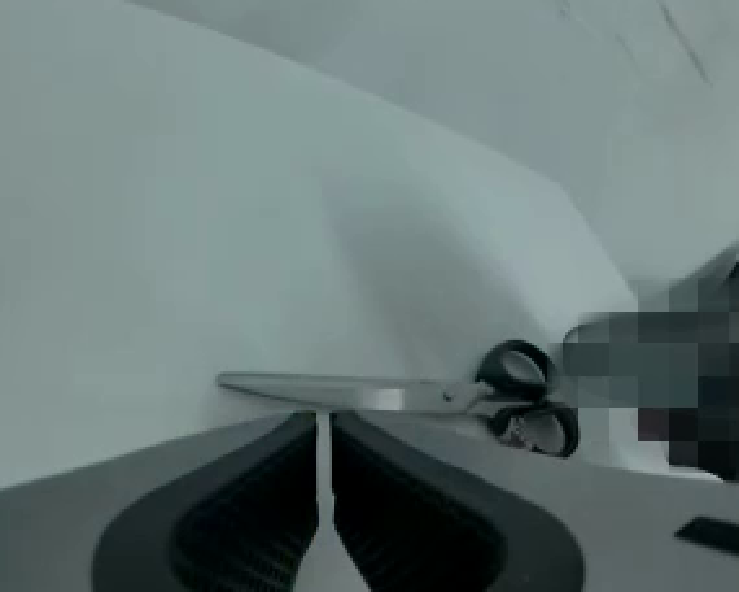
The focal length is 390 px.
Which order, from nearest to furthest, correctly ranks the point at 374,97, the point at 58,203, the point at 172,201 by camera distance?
the point at 58,203 → the point at 172,201 → the point at 374,97

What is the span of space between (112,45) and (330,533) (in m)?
0.26

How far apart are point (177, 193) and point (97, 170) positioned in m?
0.03

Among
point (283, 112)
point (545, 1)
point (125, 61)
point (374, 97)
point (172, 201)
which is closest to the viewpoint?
point (172, 201)

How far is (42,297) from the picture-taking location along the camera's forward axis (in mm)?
97

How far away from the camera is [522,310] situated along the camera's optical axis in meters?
0.25

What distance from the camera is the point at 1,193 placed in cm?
9.9

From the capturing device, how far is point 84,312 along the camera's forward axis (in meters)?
0.10

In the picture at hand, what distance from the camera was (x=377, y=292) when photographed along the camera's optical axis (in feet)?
0.60

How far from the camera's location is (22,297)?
3.64 inches

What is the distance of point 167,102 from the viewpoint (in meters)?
0.17

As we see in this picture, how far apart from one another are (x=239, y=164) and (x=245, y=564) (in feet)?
0.53

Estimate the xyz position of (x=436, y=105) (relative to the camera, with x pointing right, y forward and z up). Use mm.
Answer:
(108, 548, 285)

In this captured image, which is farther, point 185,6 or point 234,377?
point 185,6

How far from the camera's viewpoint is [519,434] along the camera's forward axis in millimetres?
174

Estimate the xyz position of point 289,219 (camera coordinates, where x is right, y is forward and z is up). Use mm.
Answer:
(-37, 175, 35)

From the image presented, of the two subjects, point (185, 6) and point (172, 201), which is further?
point (185, 6)

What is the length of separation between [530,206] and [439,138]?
11.4 cm

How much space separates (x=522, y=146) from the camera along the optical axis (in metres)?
0.66

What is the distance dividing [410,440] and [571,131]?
747 mm

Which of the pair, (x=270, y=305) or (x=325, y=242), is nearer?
(x=270, y=305)

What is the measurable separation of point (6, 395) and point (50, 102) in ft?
0.43

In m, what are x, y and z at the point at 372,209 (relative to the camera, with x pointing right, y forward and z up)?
(0.002, 0.216, 0.049)
